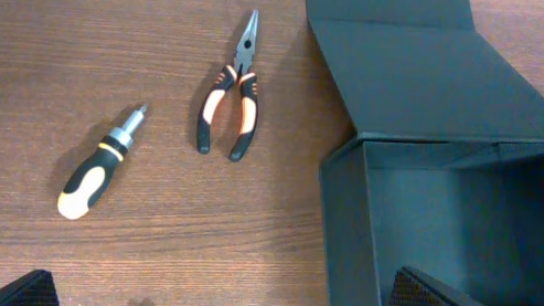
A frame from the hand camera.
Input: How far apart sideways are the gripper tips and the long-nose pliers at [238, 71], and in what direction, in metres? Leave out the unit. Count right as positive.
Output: 0.013
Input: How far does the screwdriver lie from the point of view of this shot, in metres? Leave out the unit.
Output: 0.291
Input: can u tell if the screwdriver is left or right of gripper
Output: left
